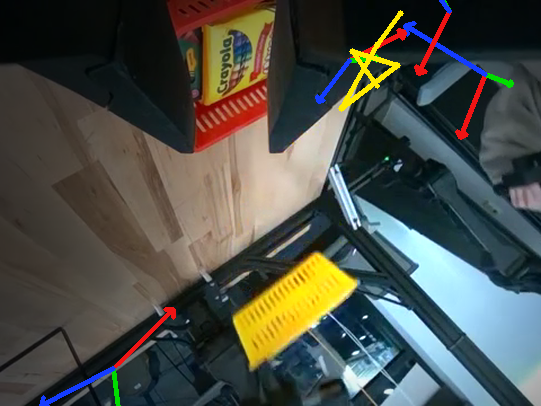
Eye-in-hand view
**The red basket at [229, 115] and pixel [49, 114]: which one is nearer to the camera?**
pixel [49, 114]

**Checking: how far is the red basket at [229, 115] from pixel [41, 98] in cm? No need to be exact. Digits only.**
14

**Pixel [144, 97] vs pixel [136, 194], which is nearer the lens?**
pixel [144, 97]

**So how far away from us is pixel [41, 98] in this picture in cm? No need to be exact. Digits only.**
24

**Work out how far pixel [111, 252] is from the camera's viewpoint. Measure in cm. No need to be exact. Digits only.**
43

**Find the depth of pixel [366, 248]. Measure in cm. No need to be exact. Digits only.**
79

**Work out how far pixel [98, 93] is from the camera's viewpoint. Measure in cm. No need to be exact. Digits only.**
7

